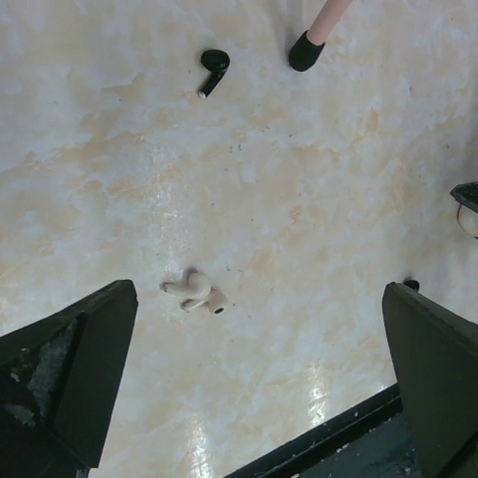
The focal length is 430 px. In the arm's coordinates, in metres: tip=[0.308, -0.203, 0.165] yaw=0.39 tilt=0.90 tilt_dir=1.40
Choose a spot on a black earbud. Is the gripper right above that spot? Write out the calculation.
Black earbud: at (215, 57)
Where the gripper would land: (123, 239)
Offset right in the picture ≈ 0.060 m
Offset up in the picture ≈ 0.116 m
Picture right, in the arm's axes = (cos(yaw), sin(yaw)) = (cos(0.39), sin(0.39)) = (0.925, 0.380)
Picture up, in the arm's axes = (-sin(yaw), cos(yaw)) = (-0.380, 0.925)
Move = offset right · picture right + offset up · picture up = 0.060 · (0.925, 0.380) + 0.116 · (-0.380, 0.925) = (0.011, 0.130) m
Target = tip + move = (0.308, -0.203) + (0.011, 0.130) = (0.319, -0.073) m
Distance to move = √(0.011² + 0.130²) = 0.130 m
Lined up (within 0.02 m)? 0.130 ≥ 0.02, so no
